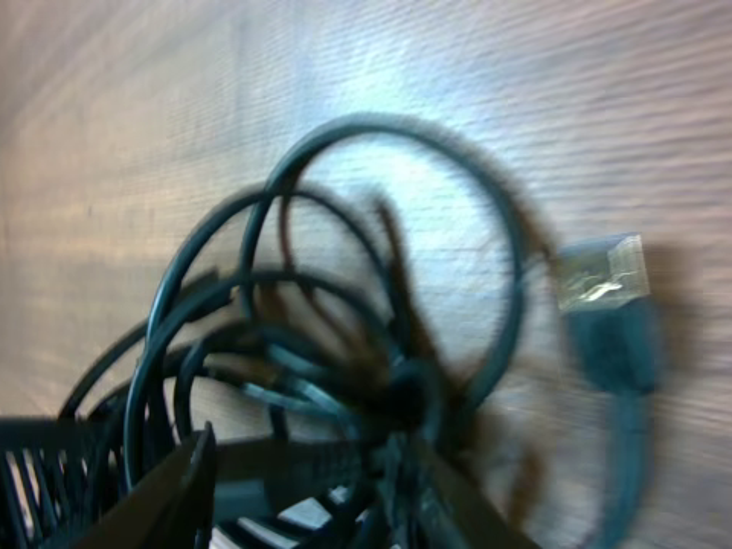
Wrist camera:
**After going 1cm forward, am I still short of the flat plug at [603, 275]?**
yes

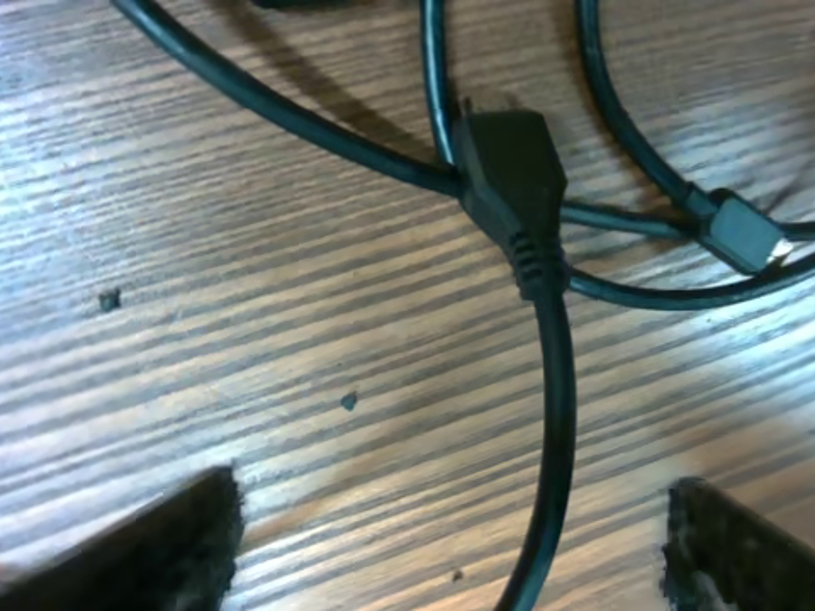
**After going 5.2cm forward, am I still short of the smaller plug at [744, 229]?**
yes

